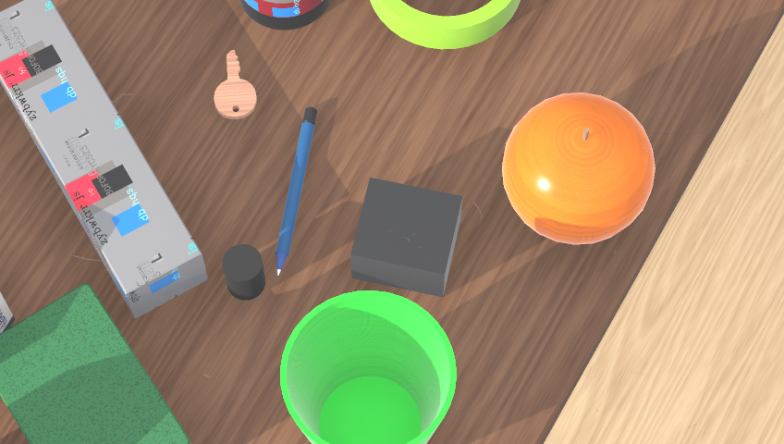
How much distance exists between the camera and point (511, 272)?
1.03 m

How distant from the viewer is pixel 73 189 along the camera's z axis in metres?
1.00

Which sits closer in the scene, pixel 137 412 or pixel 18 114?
pixel 137 412

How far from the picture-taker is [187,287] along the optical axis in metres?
1.02

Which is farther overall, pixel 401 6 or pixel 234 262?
pixel 401 6

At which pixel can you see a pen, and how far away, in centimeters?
[295, 187], 104.1 centimeters

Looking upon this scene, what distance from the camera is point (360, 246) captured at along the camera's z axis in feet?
3.27

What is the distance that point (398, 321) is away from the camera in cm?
94.1

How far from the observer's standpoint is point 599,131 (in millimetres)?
979

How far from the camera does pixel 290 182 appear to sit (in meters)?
1.04

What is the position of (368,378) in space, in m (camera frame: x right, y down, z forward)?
(-0.013, 0.084, 1.001)

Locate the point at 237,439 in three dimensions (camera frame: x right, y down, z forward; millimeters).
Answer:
(-83, 116, 992)

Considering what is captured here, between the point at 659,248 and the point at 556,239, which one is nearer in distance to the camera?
the point at 556,239

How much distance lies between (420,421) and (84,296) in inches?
7.48

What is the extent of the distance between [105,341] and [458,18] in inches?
10.83

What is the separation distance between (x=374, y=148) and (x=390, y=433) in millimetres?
169

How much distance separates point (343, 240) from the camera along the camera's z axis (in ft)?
3.40

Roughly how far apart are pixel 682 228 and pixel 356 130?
102.2 centimetres

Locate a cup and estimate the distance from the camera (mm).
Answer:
(368, 371), 996 mm
